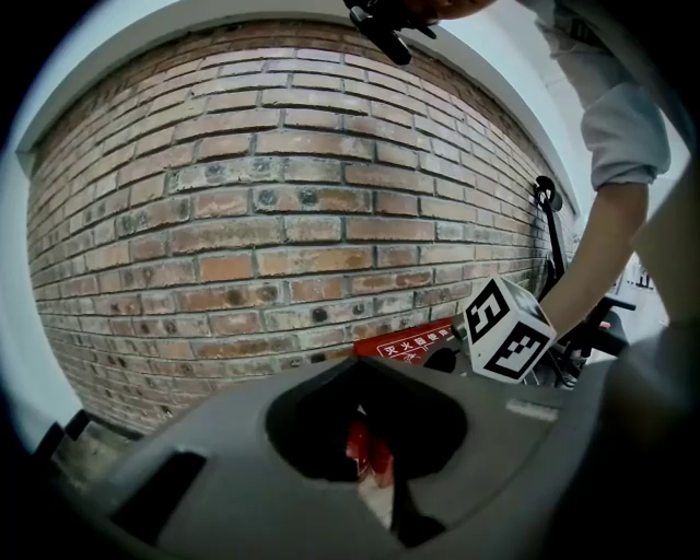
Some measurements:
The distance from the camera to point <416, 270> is 0.399 m.
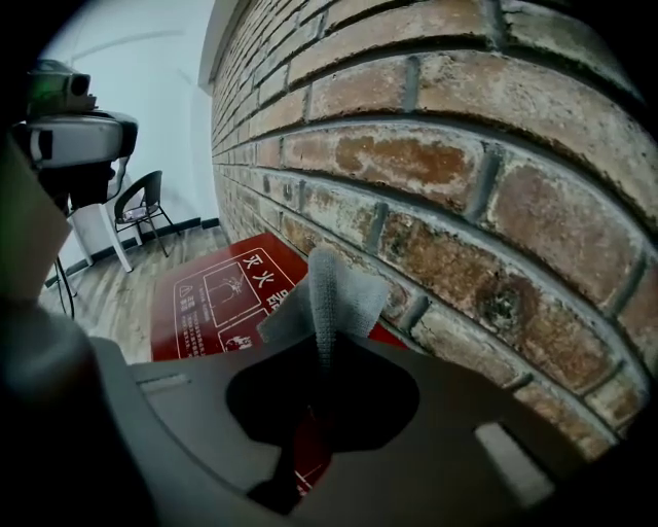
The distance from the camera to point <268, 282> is 0.159 m.
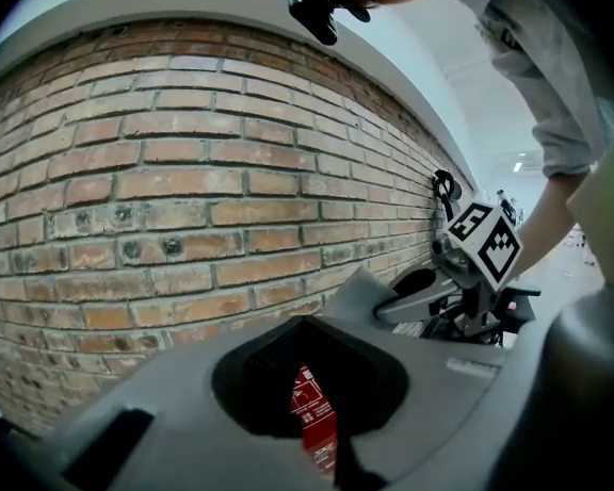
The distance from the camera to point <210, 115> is 0.228 m.
